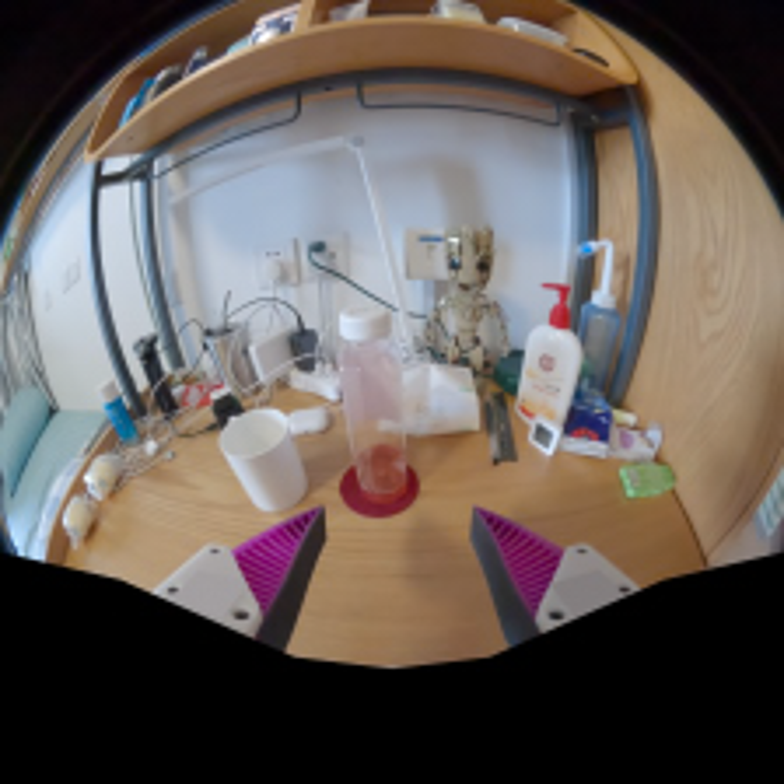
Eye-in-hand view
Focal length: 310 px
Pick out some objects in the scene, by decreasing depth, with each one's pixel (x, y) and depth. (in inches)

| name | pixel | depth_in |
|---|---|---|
| white power adapter | [274, 355] | 18.4 |
| robot figurine | [453, 327] | 17.5 |
| white tissue pack | [439, 400] | 14.8 |
| blue box | [586, 421] | 14.0 |
| white pump bottle | [547, 383] | 13.5 |
| white cup | [260, 449] | 12.7 |
| red round coaster | [351, 495] | 12.5 |
| clear plastic bottle | [369, 358] | 8.6 |

